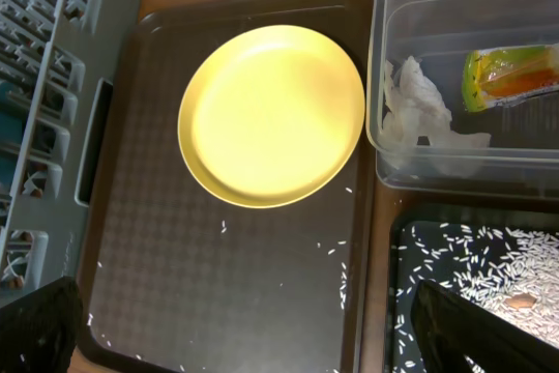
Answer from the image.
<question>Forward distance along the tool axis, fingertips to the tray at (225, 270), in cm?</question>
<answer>19.0 cm along the approach axis.</answer>
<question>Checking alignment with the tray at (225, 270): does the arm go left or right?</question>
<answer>I'd say left.</answer>
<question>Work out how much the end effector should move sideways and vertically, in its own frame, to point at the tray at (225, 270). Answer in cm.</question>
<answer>Go 1.8 cm left and 14.0 cm down.</answer>
